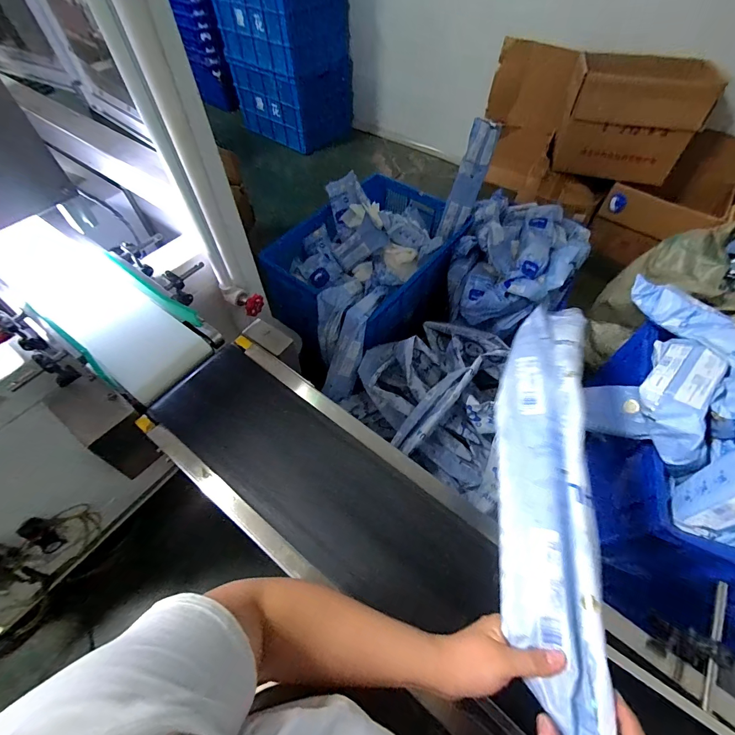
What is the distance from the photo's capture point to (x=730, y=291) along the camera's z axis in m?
1.133

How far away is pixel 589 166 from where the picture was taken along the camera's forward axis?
1805mm

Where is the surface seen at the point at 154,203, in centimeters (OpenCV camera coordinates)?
(-86.2, -66.5, 146.5)

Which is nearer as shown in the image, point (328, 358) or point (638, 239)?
point (328, 358)

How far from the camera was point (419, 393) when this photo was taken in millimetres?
1221

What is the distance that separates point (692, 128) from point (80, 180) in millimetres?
2379

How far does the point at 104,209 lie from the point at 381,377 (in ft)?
2.864

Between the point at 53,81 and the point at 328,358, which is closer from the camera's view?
the point at 328,358

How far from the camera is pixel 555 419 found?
17.66 inches

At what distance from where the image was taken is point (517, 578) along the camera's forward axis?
1.219ft

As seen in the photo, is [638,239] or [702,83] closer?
[702,83]

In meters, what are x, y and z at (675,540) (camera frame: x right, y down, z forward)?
(0.595, 0.335, 0.700)

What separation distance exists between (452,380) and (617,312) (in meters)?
0.700

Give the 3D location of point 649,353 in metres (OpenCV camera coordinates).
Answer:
(0.707, -0.034, 0.907)

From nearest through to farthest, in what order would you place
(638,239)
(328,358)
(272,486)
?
(272,486) < (328,358) < (638,239)

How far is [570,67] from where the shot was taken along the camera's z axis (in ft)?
5.901

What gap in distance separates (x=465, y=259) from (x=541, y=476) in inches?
47.98

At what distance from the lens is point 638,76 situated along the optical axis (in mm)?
1511

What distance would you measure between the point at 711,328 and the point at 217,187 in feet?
3.788

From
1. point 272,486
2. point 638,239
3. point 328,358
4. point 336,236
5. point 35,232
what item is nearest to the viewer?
point 272,486

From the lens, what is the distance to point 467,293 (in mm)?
1423

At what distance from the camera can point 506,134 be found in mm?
1948

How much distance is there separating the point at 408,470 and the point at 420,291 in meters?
1.024
